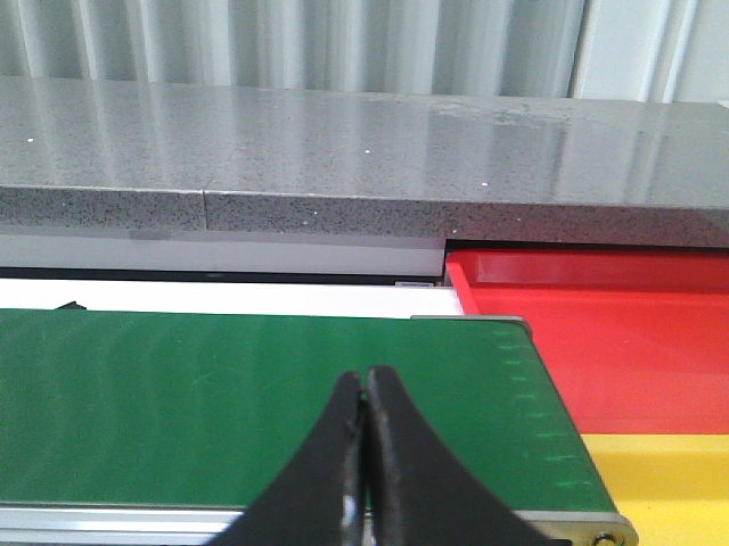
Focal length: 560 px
How far the fingers are from the red tray @ (615, 330) (mm)? A rough figure will do.
Answer:
424
Operator question: how far should I jog the arm left/right and up/down to center on the yellow tray @ (666, 484) (mm)? A rough figure will do.
Answer:
right by 167, then down by 158
What's the distance to the yellow tray @ (666, 484) from the camera position (mm)? A rough figure will do.
Answer:
317
